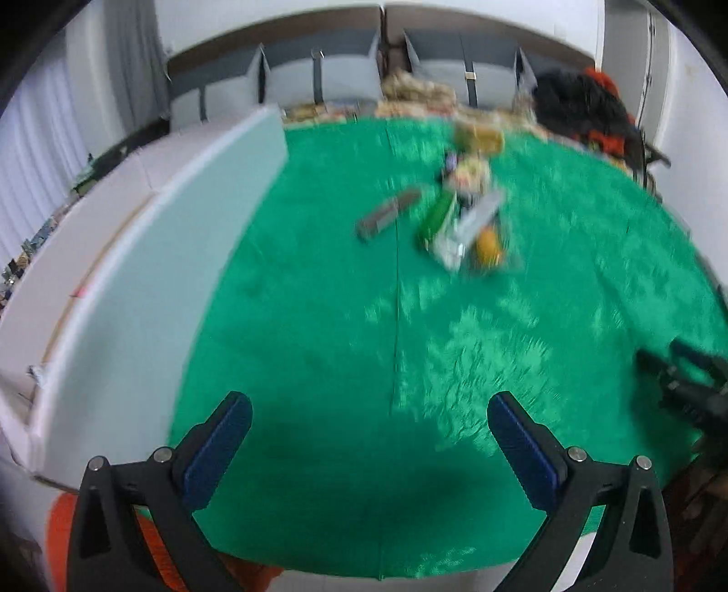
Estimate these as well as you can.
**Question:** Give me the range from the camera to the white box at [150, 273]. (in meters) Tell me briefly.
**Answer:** Roughly 0.152 m.

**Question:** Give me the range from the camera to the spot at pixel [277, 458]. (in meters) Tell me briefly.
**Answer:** Roughly 0.147 m.

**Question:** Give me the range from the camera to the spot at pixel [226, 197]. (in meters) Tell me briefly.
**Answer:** Roughly 0.232 m.

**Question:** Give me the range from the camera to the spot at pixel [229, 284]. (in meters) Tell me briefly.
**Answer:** Roughly 0.236 m.

